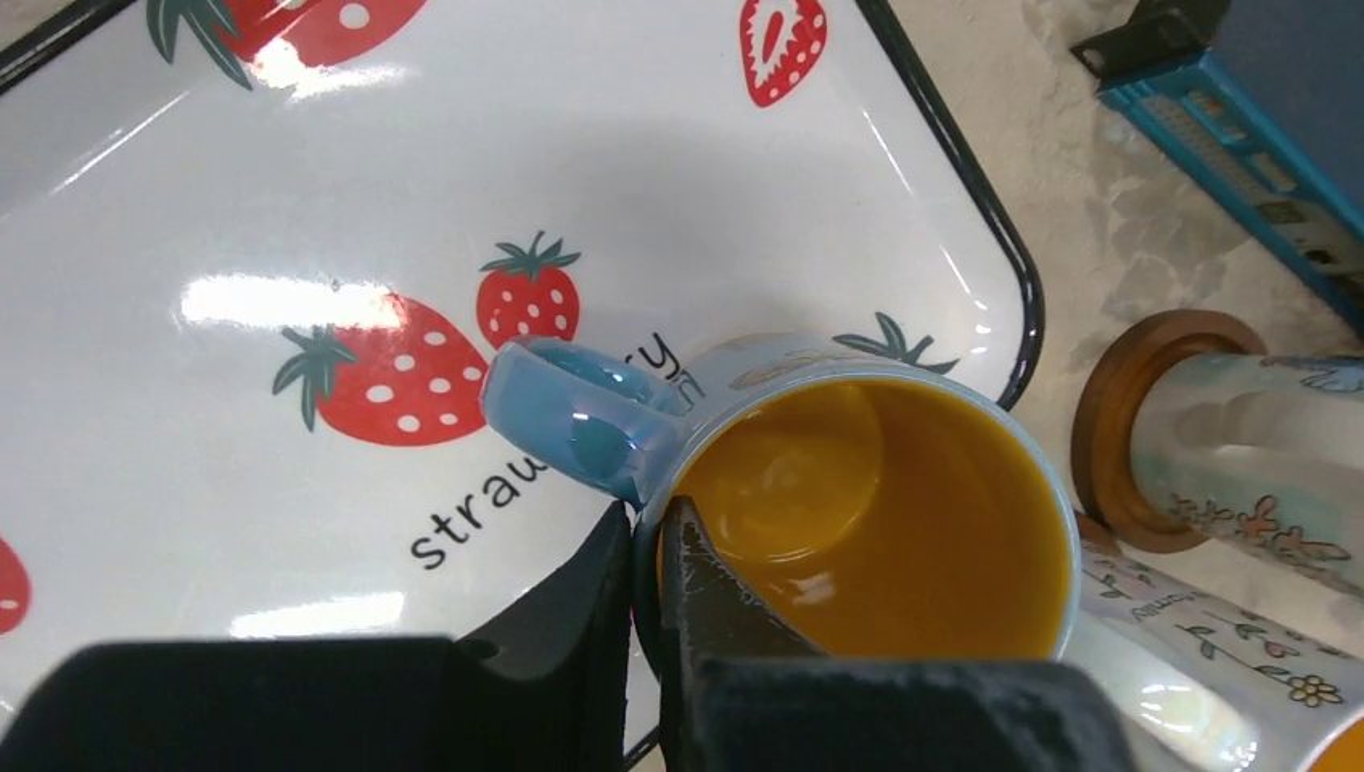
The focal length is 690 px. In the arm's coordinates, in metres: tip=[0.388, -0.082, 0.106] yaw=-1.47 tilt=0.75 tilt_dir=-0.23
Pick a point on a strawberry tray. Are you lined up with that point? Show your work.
Strawberry tray: pixel (333, 188)
Spot straight below the gripper: (591, 433)
Error right in the picture ≈ -0.074 m
Error up in the picture ≈ 0.077 m
Picture right, in the arm's axes = (cos(yaw), sin(yaw)) = (cos(-1.47), sin(-1.47)) = (0.101, -0.995)
Picture up, in the arm's axes = (-sin(yaw), cos(yaw)) = (0.995, 0.101)
Move = error right × picture right + error up × picture up = -0.074 × (0.101, -0.995) + 0.077 × (0.995, 0.101) = (0.069, 0.081) m
Target = tip + move = (0.388, -0.082) + (0.069, 0.081) = (0.457, -0.001) m
Length of the move = √(0.069² + 0.081²) = 0.106 m
Lined up (within 0.02 m)? 0.106 ≥ 0.02, so no
